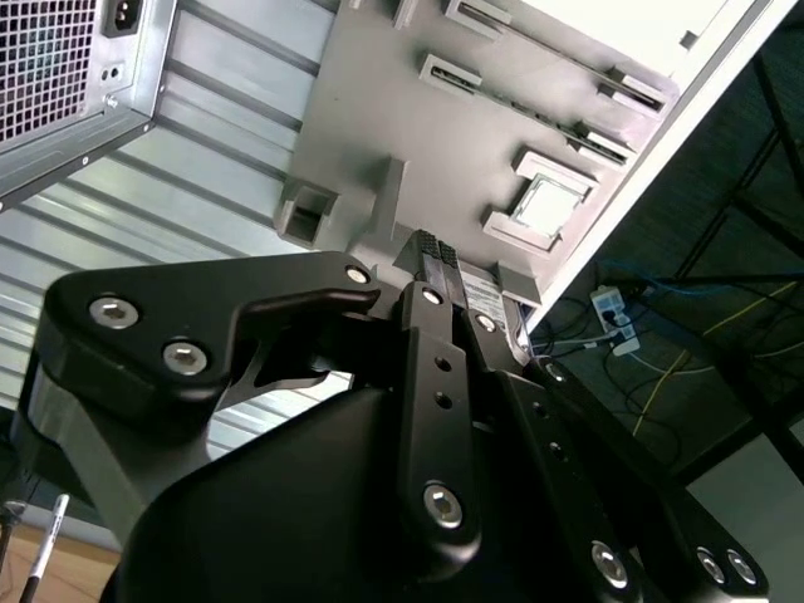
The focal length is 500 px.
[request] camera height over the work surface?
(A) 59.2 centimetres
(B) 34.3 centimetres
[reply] B
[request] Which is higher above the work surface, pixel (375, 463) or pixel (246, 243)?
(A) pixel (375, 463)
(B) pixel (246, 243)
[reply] A
